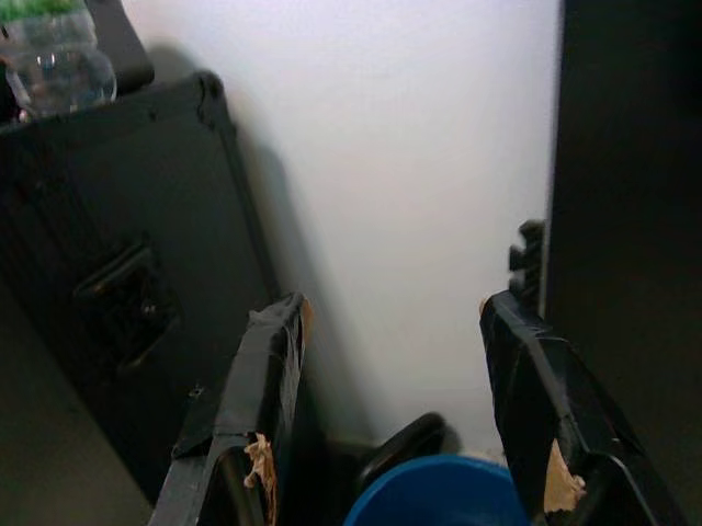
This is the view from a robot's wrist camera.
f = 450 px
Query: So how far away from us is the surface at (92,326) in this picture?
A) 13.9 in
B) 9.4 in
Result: A
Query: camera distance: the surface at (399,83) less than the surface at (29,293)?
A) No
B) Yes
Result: A
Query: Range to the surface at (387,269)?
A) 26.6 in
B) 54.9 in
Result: A
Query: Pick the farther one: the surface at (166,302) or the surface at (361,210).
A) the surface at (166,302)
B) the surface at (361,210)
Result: B
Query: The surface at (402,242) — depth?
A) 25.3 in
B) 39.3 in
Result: A
